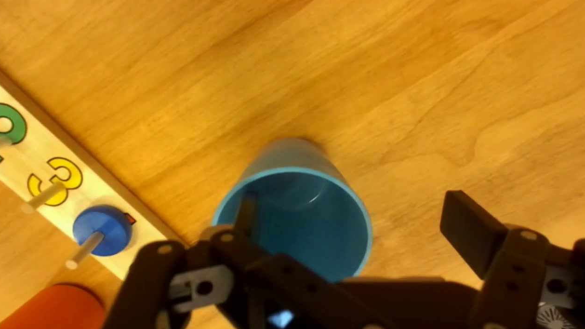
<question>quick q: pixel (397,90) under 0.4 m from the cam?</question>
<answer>Yes</answer>
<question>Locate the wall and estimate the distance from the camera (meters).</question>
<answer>The camera can't see the wall from here.</answer>
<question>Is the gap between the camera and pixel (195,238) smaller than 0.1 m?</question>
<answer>No</answer>
